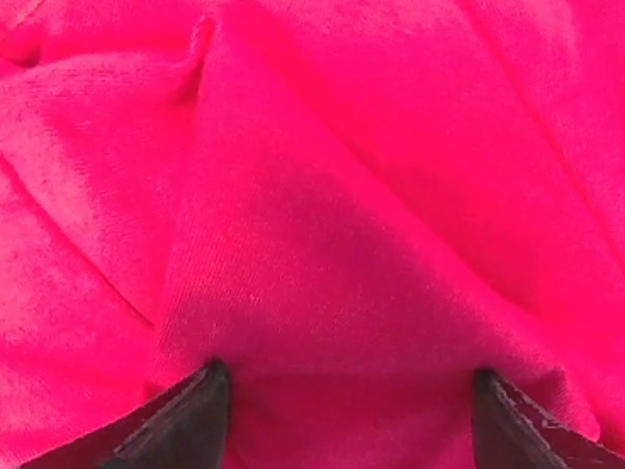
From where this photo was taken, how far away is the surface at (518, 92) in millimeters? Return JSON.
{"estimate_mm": 135}
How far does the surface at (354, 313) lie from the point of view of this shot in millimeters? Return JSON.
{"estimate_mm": 139}
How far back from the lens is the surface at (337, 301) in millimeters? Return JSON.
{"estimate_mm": 139}
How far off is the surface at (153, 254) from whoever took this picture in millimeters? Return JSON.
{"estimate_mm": 144}
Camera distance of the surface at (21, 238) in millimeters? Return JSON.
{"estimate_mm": 149}
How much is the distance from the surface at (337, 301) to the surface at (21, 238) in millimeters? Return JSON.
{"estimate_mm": 69}
